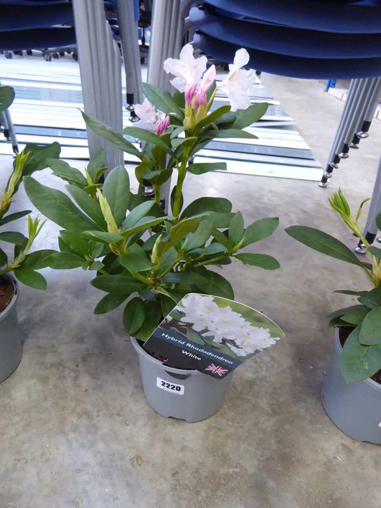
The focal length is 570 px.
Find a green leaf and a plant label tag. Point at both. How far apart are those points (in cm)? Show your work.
Green leaf: at (322, 243), depth ≈ 97.1 cm
Plant label tag: at (212, 335), depth ≈ 79.0 cm
Gap across the image ≈ 23.6 cm
Depth gap = 97.1 − 79.0 = 18.1 cm
Distance = √(gap across the image² + depth gap²) = √(23.6² + 18.1²) = 29.7 cm
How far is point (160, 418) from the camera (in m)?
1.01
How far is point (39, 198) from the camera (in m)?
0.77
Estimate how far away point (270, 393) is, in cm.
107.0
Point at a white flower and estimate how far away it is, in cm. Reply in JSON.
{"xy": [238, 81], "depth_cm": 73.0}
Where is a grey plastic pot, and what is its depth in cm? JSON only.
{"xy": [180, 389], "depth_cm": 93.5}
